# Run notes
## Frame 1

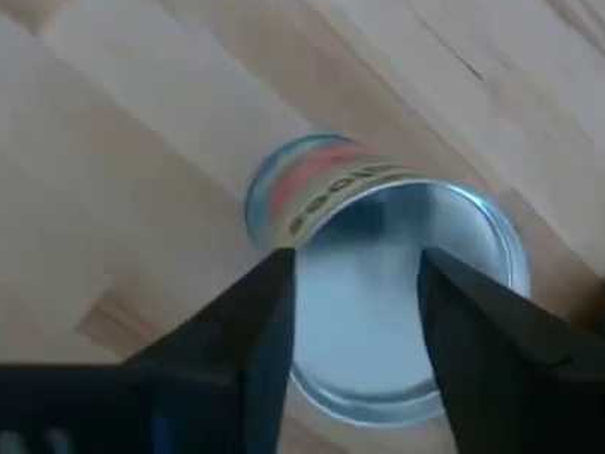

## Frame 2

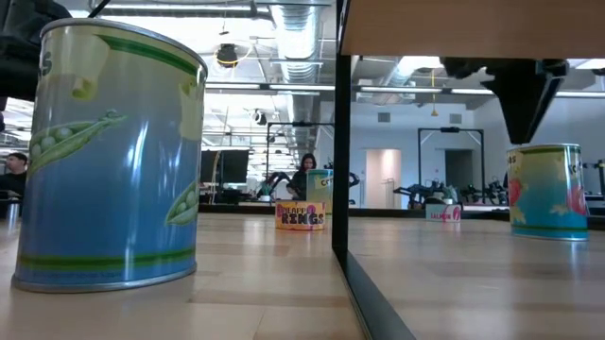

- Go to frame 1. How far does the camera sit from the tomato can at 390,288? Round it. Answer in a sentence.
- Measured from the camera, the tomato can at 390,288 is 5 inches away.
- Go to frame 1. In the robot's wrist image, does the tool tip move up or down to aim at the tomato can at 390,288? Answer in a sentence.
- In image space, the end effector points at the tomato can at 390,288 after moving down.
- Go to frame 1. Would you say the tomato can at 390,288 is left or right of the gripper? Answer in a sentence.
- Horizontally, the tomato can at 390,288 is offset from the gripper to the right.
